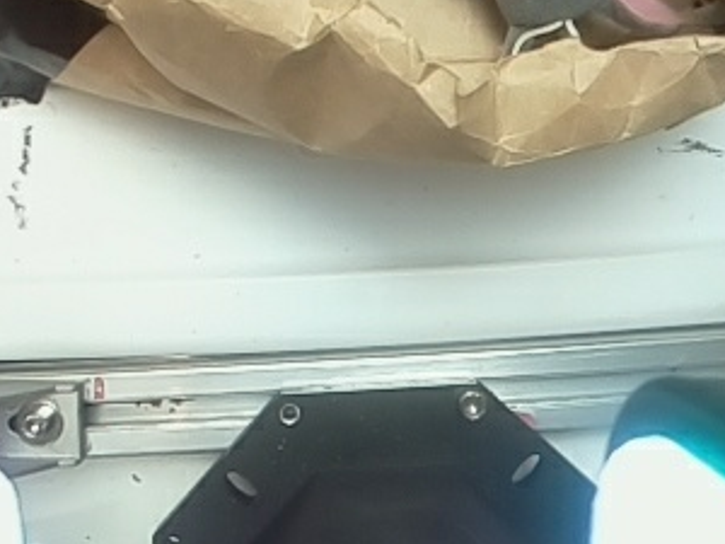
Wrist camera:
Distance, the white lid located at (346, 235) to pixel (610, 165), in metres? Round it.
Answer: ~0.10 m
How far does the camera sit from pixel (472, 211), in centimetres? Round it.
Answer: The camera is 28 cm from pixel (472, 211).
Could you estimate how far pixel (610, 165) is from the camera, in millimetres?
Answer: Maybe 287 mm.
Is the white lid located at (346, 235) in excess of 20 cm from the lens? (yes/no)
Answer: yes
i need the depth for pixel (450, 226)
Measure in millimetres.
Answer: Approximately 285 mm.
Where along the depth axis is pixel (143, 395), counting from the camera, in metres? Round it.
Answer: Roughly 0.29 m.
